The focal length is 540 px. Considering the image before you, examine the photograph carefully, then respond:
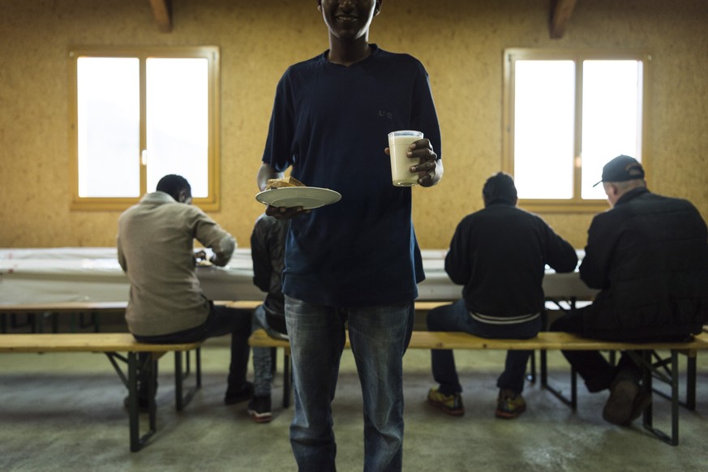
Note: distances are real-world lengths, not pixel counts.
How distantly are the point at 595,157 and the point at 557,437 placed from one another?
11.0ft

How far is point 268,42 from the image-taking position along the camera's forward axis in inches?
195

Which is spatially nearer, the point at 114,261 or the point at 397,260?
the point at 397,260

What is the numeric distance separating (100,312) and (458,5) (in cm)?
416

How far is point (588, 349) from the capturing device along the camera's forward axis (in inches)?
96.3

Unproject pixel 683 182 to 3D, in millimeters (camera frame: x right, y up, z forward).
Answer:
(3035, 490, 4992)

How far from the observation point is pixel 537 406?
279cm

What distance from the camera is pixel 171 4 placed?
4.89 m

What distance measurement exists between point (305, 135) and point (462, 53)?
418 cm

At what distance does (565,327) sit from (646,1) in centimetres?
383

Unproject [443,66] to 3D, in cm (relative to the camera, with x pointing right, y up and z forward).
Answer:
(82, 156, 499)

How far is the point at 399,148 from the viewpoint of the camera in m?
1.08

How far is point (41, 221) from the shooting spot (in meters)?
4.96

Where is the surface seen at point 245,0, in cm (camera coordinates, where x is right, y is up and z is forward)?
(-99, 215, 494)

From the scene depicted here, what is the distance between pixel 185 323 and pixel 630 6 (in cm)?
485

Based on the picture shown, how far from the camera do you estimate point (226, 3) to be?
4934 mm

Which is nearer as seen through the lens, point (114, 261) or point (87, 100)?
point (114, 261)

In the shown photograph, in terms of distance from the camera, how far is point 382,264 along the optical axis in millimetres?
1163

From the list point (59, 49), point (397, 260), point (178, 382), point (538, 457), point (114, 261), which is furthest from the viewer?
point (59, 49)

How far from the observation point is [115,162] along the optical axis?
16.3 ft

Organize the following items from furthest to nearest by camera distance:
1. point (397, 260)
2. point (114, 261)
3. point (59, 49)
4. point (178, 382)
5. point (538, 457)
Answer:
1. point (59, 49)
2. point (114, 261)
3. point (178, 382)
4. point (538, 457)
5. point (397, 260)

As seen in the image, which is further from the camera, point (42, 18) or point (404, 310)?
point (42, 18)

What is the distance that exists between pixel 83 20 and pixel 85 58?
341 millimetres
